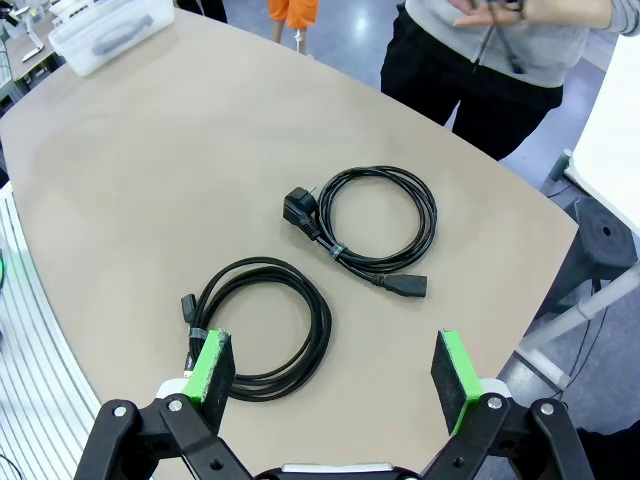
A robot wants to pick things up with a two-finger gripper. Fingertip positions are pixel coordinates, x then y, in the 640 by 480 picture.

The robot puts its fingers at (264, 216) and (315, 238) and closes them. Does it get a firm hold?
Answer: No

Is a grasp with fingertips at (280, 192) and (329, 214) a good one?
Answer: Yes

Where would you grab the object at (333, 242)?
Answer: [[287, 234], [325, 197]]

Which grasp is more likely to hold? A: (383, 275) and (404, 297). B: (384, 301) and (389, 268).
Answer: B

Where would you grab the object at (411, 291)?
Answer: [[389, 303], [393, 267]]

